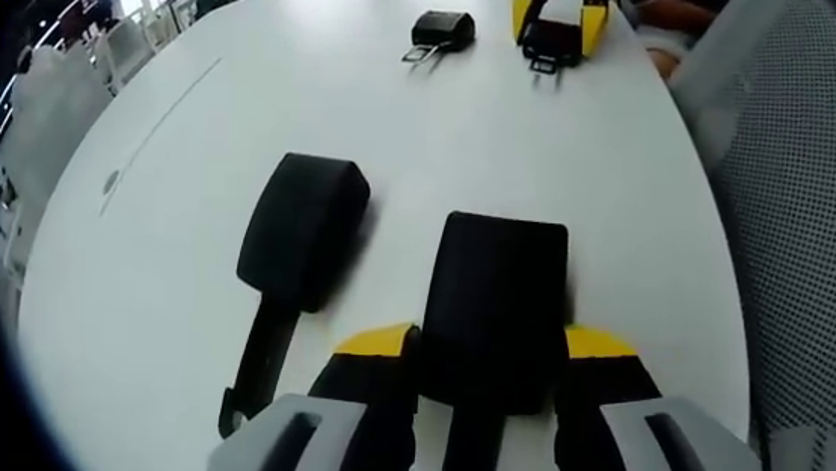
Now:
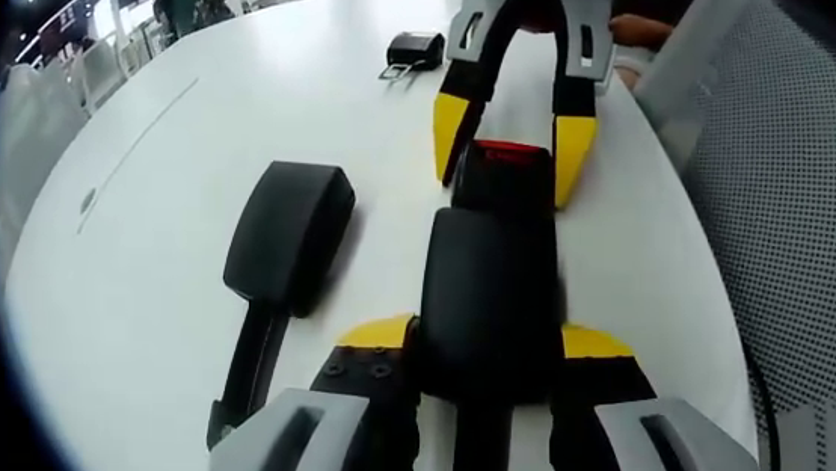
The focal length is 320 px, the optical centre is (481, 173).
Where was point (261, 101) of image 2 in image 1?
[284, 83]
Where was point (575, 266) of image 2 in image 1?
[591, 274]
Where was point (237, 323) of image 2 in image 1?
[250, 313]
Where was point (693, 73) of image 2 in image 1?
[731, 66]
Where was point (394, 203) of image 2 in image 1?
[410, 195]
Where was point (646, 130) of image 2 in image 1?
[676, 119]
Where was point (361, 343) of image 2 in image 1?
[359, 351]
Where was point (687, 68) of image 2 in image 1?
[725, 61]
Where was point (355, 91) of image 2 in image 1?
[378, 72]
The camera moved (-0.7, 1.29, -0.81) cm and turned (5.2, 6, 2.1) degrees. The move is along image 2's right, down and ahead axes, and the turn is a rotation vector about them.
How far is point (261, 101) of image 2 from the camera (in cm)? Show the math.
Match in image 1: (284, 83)
Lens distortion: too large to triangulate
Depth ≈ 25.5 cm
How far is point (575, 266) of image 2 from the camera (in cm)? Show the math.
Match in image 1: (591, 274)
Lens distortion: small
Corrected for the turn = (591, 274) rotated by (-5.2, -6, -2.1) degrees = (562, 300)
Shift in y = 300 − 266 = 34 px
Pixels from centre = 300 − 173 = 127 px
Depth = (focal length × move down − pixels from centre × move ahead) / shift = (320 × 1.29 − 127 × (-0.81)) / 34 = (412.8 − (-102.87)) / 34 = 515.67 / 34 = 15.2 cm
